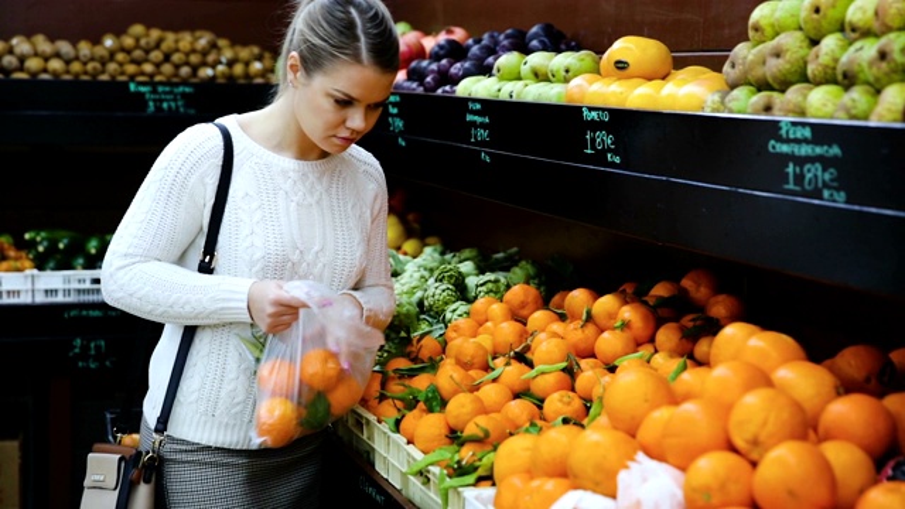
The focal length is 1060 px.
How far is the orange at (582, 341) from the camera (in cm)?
278.5
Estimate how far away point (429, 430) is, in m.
2.576
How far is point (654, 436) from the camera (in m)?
1.882
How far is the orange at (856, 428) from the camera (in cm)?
176.9
